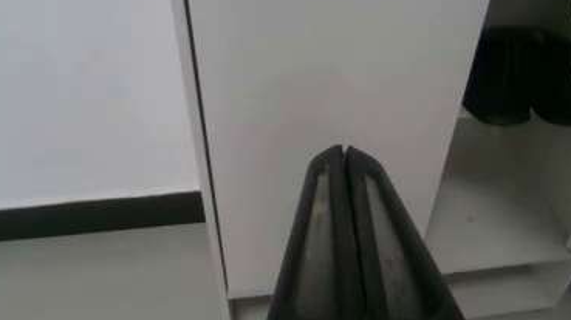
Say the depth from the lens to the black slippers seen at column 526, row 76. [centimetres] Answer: 57.8 cm
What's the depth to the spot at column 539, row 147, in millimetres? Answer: 725 mm
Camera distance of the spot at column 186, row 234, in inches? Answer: 32.1 in
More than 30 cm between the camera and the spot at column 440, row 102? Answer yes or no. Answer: yes
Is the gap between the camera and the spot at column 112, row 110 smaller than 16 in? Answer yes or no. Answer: no
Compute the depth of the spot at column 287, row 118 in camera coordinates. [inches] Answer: 16.4 in
